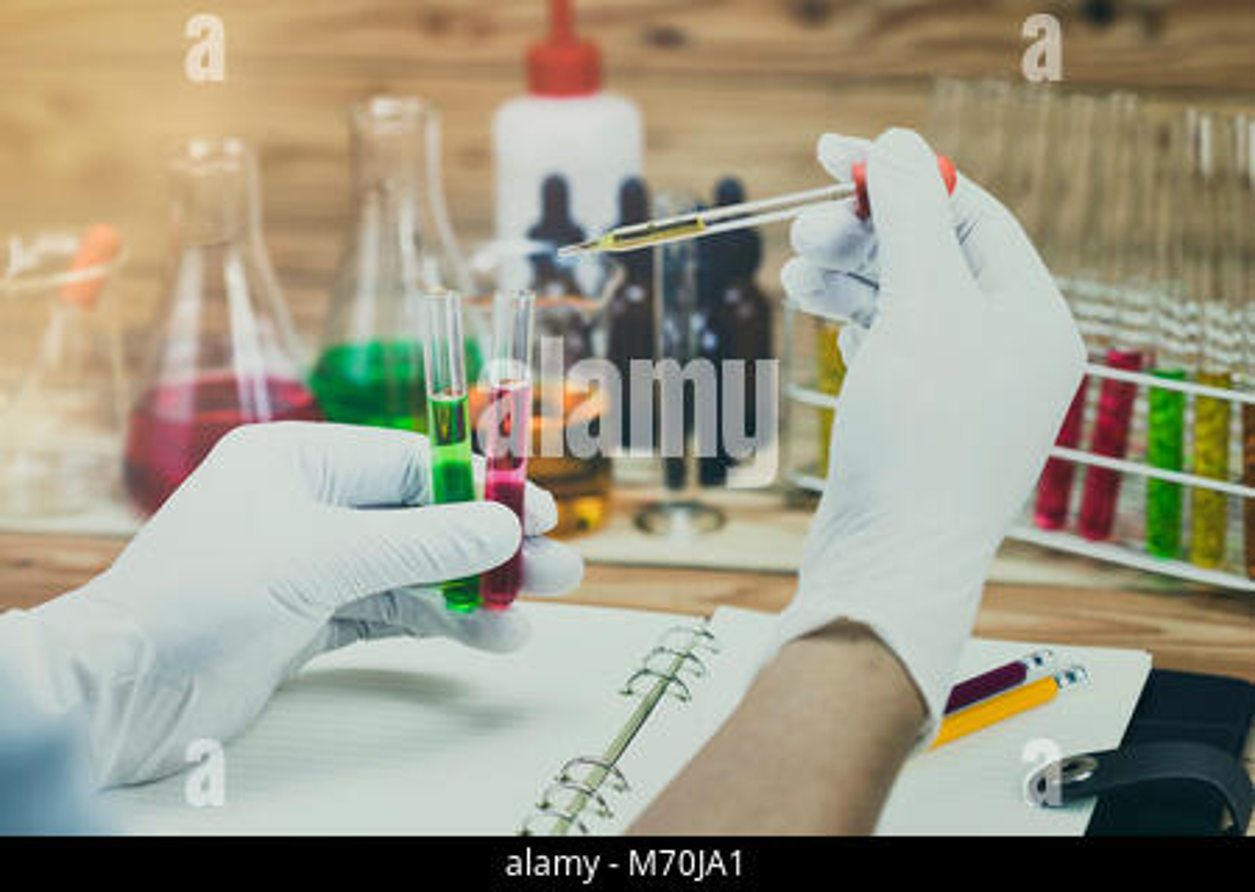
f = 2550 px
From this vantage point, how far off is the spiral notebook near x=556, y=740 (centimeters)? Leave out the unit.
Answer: 78.4
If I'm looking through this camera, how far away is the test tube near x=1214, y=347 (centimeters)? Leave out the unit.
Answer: 90.4
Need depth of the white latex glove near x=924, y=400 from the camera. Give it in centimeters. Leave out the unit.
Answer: 74.7
